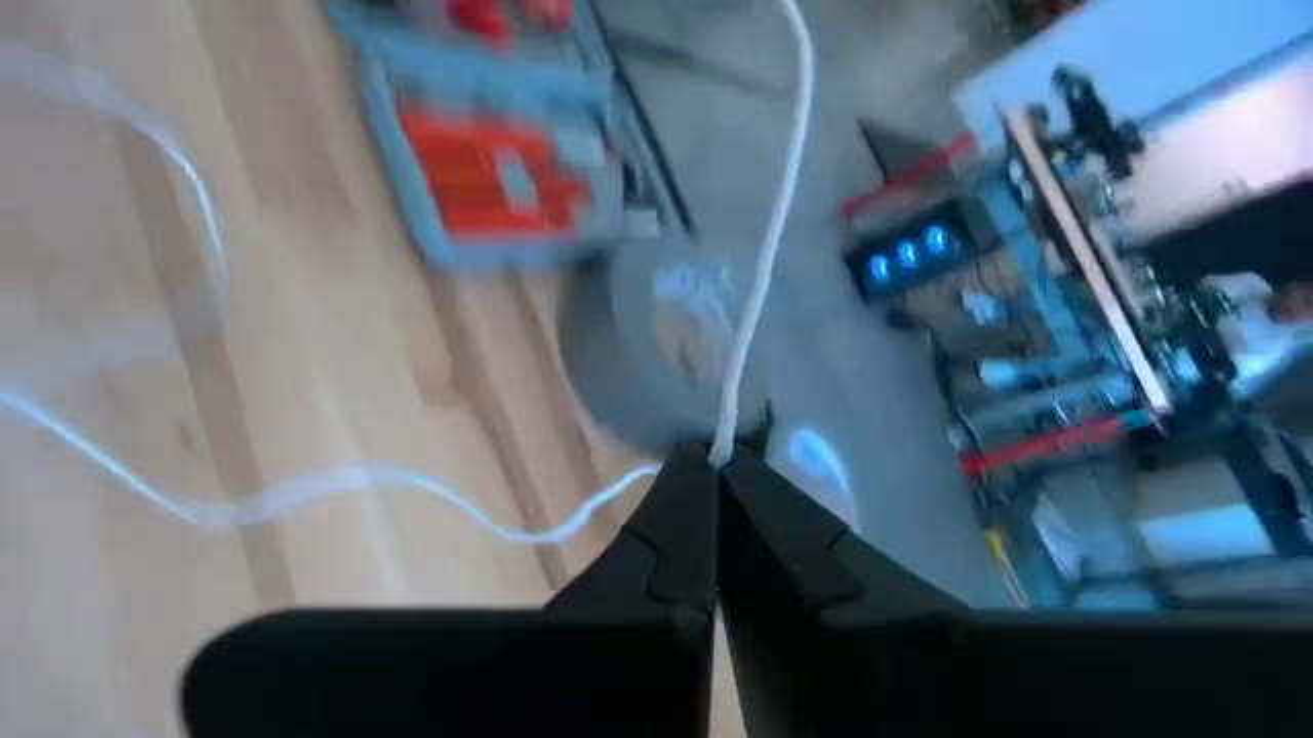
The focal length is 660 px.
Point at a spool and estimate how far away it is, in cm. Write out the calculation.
Location: (649, 316)
Opposite edges: (620, 440), (667, 245)
Span in the image = sqrt((667 - 620)^2 + (440 - 245)^2) = 201 px
Actual span ≈ 11.9 cm
Distance = focal length * actual span / span in the image = 660 * 11.9 / 201 = 39.1 cm
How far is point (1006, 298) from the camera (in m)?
2.892
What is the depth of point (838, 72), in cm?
330.0
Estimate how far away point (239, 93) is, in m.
0.292
